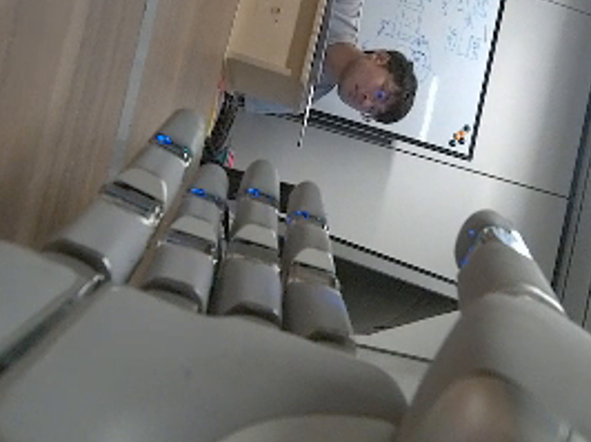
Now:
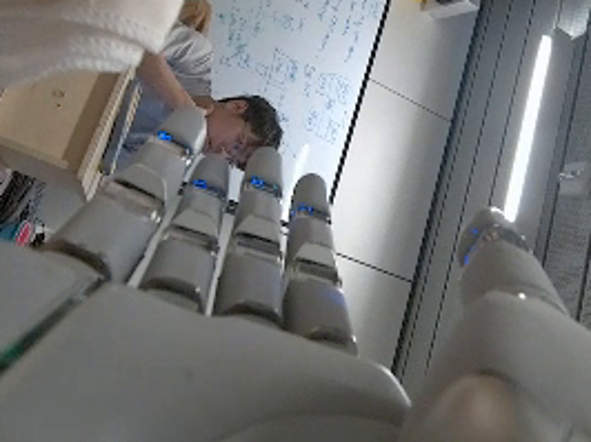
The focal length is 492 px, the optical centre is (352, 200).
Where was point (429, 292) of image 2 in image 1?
[590, 206]
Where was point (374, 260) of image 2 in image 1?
[524, 178]
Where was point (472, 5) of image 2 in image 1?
out of view
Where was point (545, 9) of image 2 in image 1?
out of view
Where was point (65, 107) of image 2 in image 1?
[282, 21]
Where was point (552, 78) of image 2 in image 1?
out of view
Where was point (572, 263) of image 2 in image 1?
out of view
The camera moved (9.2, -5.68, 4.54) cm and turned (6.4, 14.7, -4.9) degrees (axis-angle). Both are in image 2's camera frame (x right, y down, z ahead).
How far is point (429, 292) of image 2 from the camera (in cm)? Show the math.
In image 1: (590, 206)
Lens distortion: small, but non-square pixels can throw off triangulation
Estimated depth ≈ 239.5 cm
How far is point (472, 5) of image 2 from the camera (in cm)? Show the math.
In image 1: out of view, so can't triangulate
Estimated depth ≈ 257.4 cm
